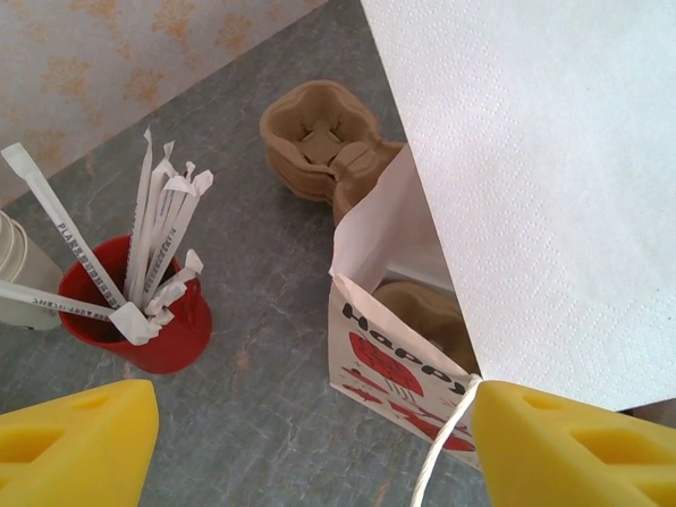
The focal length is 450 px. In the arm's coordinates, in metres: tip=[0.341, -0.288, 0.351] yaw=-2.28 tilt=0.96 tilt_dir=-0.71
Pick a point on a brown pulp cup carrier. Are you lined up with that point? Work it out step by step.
Brown pulp cup carrier: pixel (327, 150)
Spot straight below the gripper: (323, 463)
Gap right in the image ≈ 0.010 m
Gap up in the image ≈ 0.299 m
Image right, in the arm's axes = (cos(yaw), sin(yaw)) = (cos(-2.28), sin(-2.28)) = (-0.651, -0.759)
Image up, in the arm's axes = (-sin(yaw), cos(yaw)) = (0.759, -0.651)
Move = gap right * image right + gap up * image up = 0.010 * (-0.651, -0.759) + 0.299 * (0.759, -0.651) = (0.220, -0.202) m
Target = tip + move = (0.341, -0.288) + (0.220, -0.202) = (0.561, -0.490) m
Length of the move = sqrt(0.220^2 + (-0.202)^2) = 0.299 m
Lined up (within 0.02 m)? 0.299 >= 0.02, so no
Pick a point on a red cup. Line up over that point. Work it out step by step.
Red cup: pixel (180, 343)
Spot straight below the gripper: (323, 463)
Gap right in the image ≈ -0.122 m
Gap up in the image ≈ 0.093 m
Image right, in the arm's axes = (cos(yaw), sin(yaw)) = (cos(-2.28), sin(-2.28)) = (-0.651, -0.759)
Image up, in the arm's axes = (-sin(yaw), cos(yaw)) = (0.759, -0.651)
Move = gap right * image right + gap up * image up = -0.122 * (-0.651, -0.759) + 0.093 * (0.759, -0.651) = (0.150, 0.032) m
Target = tip + move = (0.341, -0.288) + (0.150, 0.032) = (0.491, -0.256) m
Length of the move = sqrt(0.150^2 + 0.032^2) = 0.153 m
Lined up before moving (within 0.02 m)? 0.153 >= 0.02, so no
